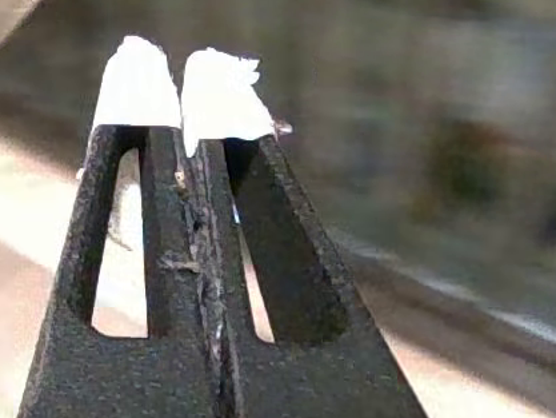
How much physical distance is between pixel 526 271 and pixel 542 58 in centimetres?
35.6

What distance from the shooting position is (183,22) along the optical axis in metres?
1.047

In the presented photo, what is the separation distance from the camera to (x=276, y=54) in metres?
1.014

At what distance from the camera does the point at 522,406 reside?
1234mm

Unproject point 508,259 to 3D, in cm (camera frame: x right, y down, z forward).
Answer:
(26.5, 5.5, 112.2)

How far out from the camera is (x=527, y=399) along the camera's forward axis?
122.3 centimetres

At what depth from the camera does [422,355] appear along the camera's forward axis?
1.277 m

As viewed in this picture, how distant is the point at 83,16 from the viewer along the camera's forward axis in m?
1.151

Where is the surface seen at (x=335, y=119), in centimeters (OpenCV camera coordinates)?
(6.3, -10.8, 105.9)

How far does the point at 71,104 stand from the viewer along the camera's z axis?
136.0cm

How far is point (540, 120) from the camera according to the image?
2.968 ft

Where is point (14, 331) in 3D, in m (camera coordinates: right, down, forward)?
(-0.502, 0.235, 1.626)

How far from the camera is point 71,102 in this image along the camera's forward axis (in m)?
1.352
